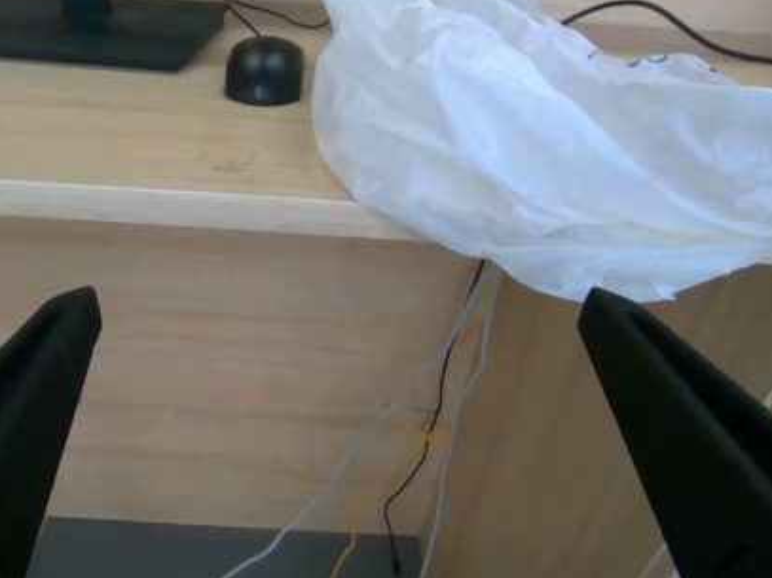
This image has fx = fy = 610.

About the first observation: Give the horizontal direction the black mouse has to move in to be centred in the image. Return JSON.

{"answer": "right"}

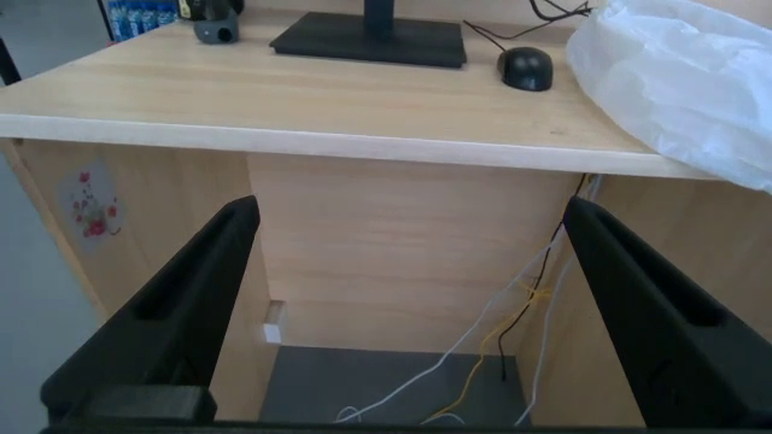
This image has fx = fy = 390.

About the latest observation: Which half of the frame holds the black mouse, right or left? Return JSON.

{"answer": "right"}

